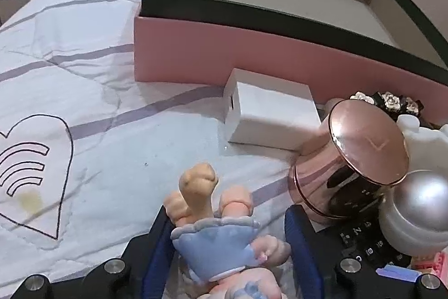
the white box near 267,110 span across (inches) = 2
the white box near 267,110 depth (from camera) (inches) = 6
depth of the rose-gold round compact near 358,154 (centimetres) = 11
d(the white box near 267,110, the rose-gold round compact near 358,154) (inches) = 2
